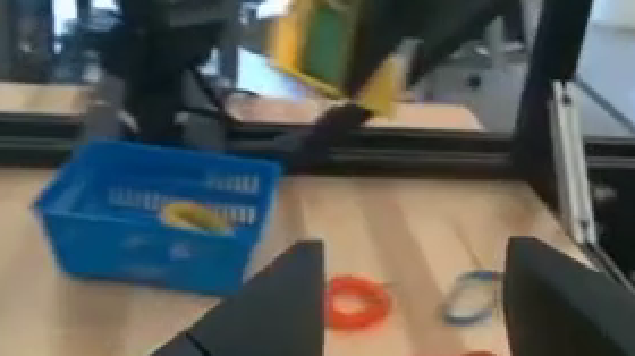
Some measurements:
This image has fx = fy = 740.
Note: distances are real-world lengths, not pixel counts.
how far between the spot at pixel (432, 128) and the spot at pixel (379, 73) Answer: They're about 38.5 centimeters apart.
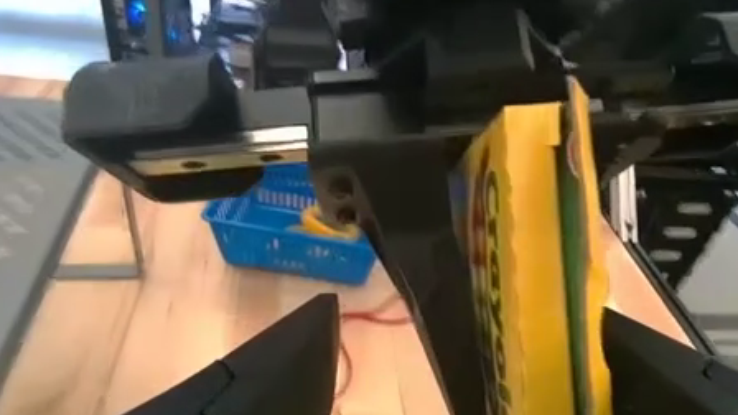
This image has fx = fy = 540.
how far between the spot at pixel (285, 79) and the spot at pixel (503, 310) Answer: They're about 45.1 centimeters apart.
